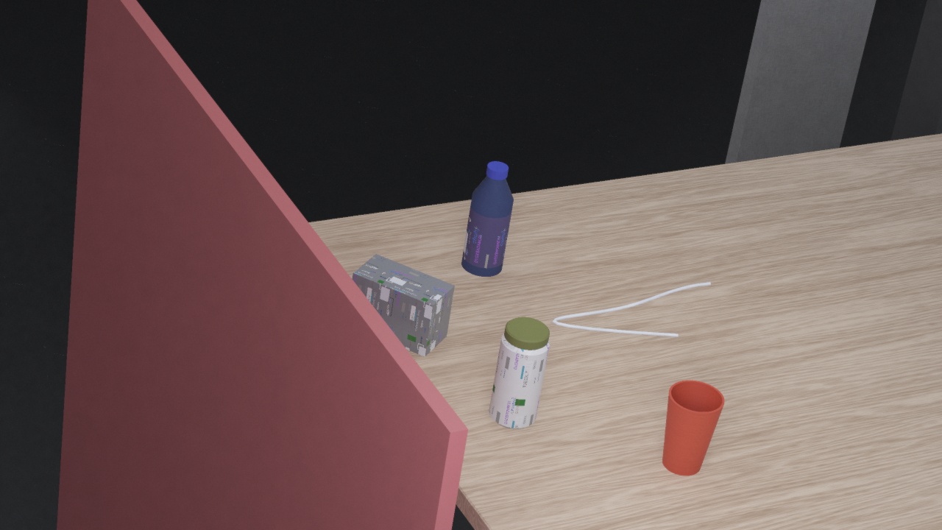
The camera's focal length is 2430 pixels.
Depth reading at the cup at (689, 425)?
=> Somewhere near 3.09 m.
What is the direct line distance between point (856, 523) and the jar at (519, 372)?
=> That's roughly 0.47 m.
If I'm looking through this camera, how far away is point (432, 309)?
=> About 3.25 m.
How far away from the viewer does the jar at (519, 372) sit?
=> I'd estimate 3.13 m.
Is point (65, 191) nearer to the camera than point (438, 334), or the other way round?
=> Point (438, 334) is closer to the camera.
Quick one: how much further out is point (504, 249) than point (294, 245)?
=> 0.80 m behind.
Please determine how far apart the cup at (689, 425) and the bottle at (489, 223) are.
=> Roughly 0.50 m in a straight line.
